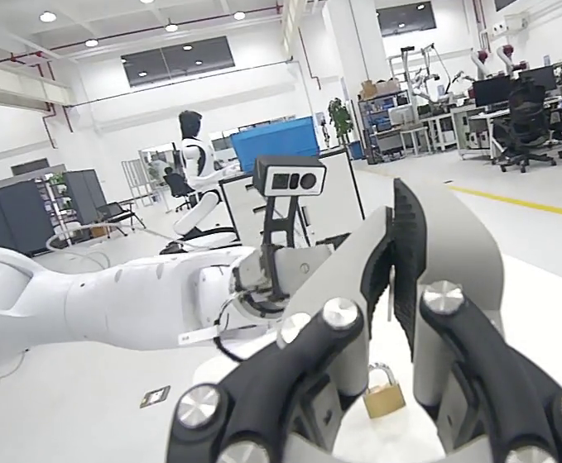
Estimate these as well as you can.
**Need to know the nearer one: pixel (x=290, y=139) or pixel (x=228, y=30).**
Pixel (x=290, y=139).

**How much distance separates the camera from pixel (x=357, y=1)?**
About 4.97 m.

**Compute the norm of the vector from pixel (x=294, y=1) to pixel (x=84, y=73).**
About 3.69 m.

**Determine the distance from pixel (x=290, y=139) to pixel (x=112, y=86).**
About 5.75 m.

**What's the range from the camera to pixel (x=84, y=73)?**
About 7.03 m.

